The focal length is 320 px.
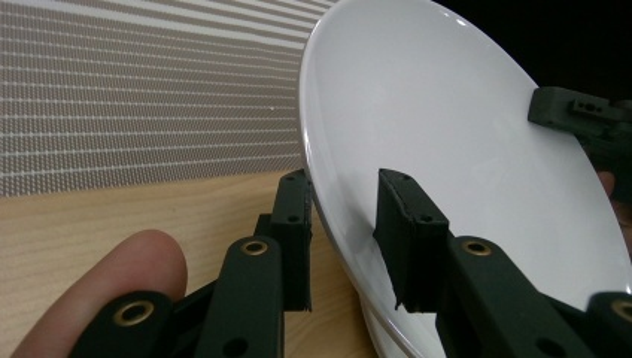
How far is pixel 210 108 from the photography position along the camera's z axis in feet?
0.803

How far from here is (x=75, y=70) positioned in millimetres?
208

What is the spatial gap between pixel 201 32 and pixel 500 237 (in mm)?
284

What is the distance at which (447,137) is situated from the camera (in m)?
0.179

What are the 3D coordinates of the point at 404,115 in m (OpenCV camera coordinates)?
(0.048, -0.033, 0.170)

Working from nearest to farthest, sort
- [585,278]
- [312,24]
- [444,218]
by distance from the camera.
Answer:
[444,218]
[585,278]
[312,24]

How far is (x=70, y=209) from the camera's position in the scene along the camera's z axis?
166 millimetres

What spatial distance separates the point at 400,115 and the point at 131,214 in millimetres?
156

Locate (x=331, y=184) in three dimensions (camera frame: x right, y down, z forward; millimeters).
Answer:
(6, 2, 108)

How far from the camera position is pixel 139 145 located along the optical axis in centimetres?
20.2

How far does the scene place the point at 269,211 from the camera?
22.0cm

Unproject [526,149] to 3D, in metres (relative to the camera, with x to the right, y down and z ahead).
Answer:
(0.129, -0.017, 0.194)

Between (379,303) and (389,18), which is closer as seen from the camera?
(379,303)

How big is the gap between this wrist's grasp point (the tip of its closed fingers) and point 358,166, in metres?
0.023

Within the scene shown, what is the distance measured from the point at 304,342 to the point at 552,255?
14.2cm

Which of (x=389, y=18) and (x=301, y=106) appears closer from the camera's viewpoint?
(x=301, y=106)

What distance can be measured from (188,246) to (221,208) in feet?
0.107

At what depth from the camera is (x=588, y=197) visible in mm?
188

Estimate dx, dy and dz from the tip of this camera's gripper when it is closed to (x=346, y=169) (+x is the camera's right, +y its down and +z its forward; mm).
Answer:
(2, -10, 11)

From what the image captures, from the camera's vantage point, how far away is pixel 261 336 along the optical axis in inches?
1.88

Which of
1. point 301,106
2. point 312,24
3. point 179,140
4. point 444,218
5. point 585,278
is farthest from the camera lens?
point 312,24

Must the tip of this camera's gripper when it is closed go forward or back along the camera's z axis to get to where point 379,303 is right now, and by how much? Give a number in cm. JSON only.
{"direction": "back", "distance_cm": 2.5}

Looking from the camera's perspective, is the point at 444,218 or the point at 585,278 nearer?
the point at 444,218

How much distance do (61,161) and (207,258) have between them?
9.6cm

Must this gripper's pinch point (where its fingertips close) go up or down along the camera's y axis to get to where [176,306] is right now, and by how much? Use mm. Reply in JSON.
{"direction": "down", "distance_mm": 18}

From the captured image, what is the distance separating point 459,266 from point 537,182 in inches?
6.36

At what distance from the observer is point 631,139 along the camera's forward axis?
0.197m
